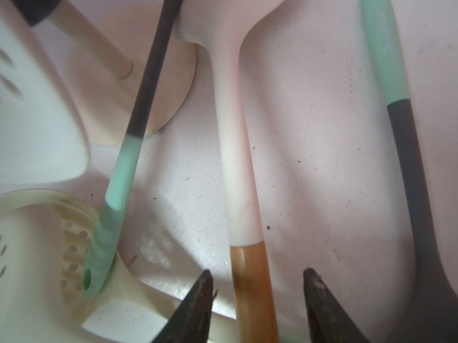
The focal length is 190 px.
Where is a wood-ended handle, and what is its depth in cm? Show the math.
Location: (249, 297)
Endpoints: (235, 296), (272, 292)
Size in the image = √((272 - 235)² + (296 - 292)²) = 37 px
True size ≈ 1.7 cm
Depth = focal length × true size / size in the image = 190 × 1.7 / 37 = 8.7 cm
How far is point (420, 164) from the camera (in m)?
0.12
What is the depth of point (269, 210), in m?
0.15
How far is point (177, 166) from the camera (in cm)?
16.2
